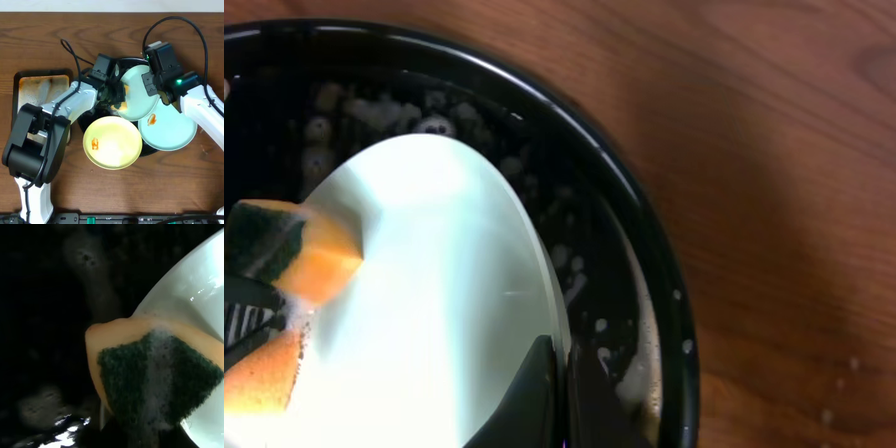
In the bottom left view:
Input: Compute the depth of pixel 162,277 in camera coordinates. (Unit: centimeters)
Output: 9.7 cm.
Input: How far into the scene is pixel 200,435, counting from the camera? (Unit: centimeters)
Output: 10.7 cm.
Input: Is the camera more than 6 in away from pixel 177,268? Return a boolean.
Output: False
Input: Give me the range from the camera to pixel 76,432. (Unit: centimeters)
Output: 9.9 cm.
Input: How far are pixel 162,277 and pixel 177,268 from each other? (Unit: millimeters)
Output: 10 mm.
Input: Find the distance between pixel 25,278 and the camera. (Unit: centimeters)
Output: 8.4 cm.
